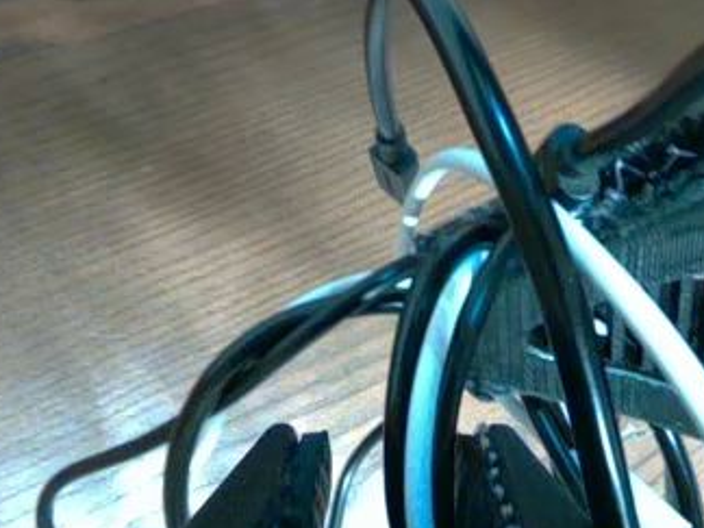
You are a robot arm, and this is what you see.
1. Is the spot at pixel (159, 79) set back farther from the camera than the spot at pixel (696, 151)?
Yep.
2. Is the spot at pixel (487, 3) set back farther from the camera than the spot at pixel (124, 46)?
Yep.
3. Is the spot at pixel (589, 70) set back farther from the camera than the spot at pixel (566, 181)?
Yep.
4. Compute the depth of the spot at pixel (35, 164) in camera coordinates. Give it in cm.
25.2 cm.
